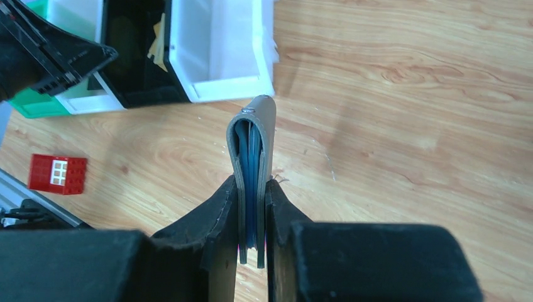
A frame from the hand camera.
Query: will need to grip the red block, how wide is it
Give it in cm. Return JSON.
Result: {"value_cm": 6.0}
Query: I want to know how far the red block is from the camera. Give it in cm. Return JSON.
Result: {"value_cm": 45.5}
